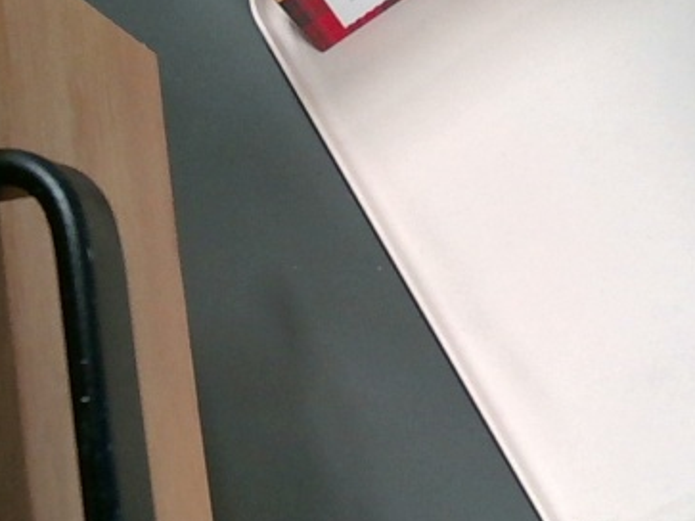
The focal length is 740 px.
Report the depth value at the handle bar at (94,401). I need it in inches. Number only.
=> 5
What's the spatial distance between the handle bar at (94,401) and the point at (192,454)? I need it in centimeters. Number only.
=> 12
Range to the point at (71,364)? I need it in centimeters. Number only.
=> 13
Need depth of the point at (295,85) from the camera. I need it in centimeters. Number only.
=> 40
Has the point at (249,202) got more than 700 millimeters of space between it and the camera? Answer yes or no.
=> no
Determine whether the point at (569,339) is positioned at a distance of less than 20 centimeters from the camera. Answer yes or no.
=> no
